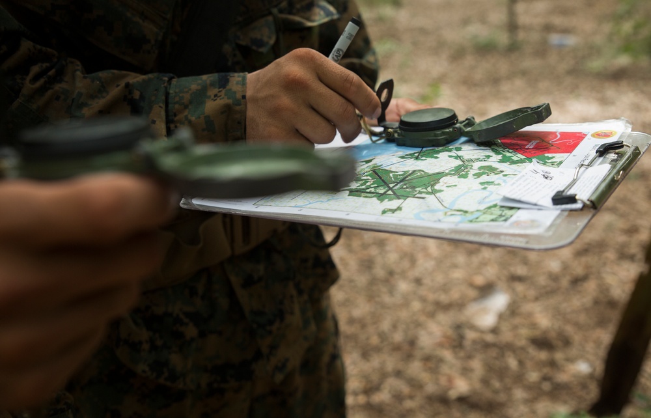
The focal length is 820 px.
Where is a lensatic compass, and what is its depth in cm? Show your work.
Location: (449, 123)
Endpoints: (364, 127), (551, 114)
Apparent size = √((551 − 364)² + (127 − 114)²) = 187 px
Physical size ≈ 15.0 cm
Distance = focal length × physical size ÷ apparent size = 820 × 15.0 ÷ 187 = 65.8 cm
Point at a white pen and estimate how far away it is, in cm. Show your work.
Location: (345, 39)
Endpoints: (332, 60), (357, 19)
Apparent size = √((357 − 332)² + (60 − 19)²) = 48 px
Physical size ≈ 3.8 cm
Distance = focal length × physical size ÷ apparent size = 820 × 3.8 ÷ 48 = 64.9 cm
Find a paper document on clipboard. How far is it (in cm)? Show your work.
Location: (549, 184)
Endpoints: (497, 192), (607, 174)
Apparent size = √((607 − 497)² + (192 − 174)²) = 111 px
Physical size ≈ 7.5 cm
Distance = focal length × physical size ÷ apparent size = 820 × 7.5 ÷ 111 = 55.4 cm
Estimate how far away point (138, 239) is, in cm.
39.2
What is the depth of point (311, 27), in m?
0.731
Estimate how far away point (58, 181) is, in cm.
37.8
